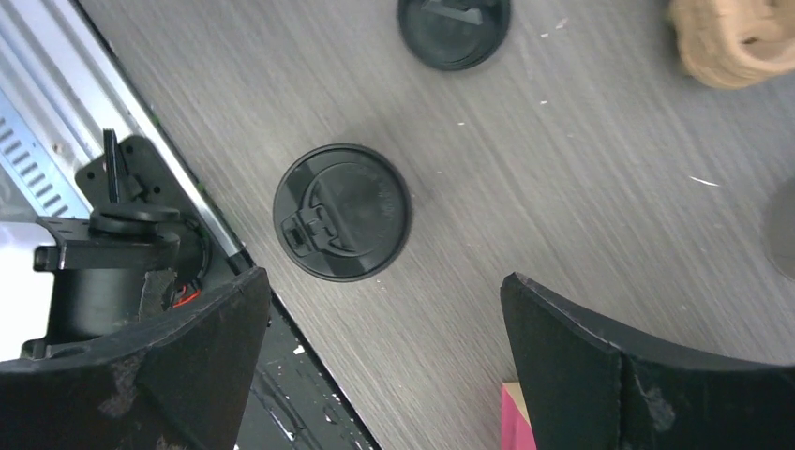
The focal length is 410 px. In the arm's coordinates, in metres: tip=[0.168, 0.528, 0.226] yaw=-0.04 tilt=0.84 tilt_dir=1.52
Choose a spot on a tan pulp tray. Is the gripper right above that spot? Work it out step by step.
Tan pulp tray: at (735, 33)
Going straight down, the gripper lands at: (384, 253)
Gap right in the image ~ 0.236 m
Gap up in the image ~ 0.147 m
Image right, in the arm's axes = (cos(yaw), sin(yaw)) = (cos(-0.04), sin(-0.04)) = (0.999, -0.040)
Image up, in the arm's axes = (-sin(yaw), cos(yaw)) = (0.040, 0.999)
Move = gap right * image right + gap up * image up = 0.236 * (0.999, -0.040) + 0.147 * (0.040, 0.999) = (0.242, 0.137) m
Goal = tip + move = (0.168, 0.528) + (0.242, 0.137) = (0.410, 0.665) m
Distance to move = sqrt(0.242**2 + 0.137**2) = 0.278 m
Lined up (within 0.02 m)? 0.278 >= 0.02, so no
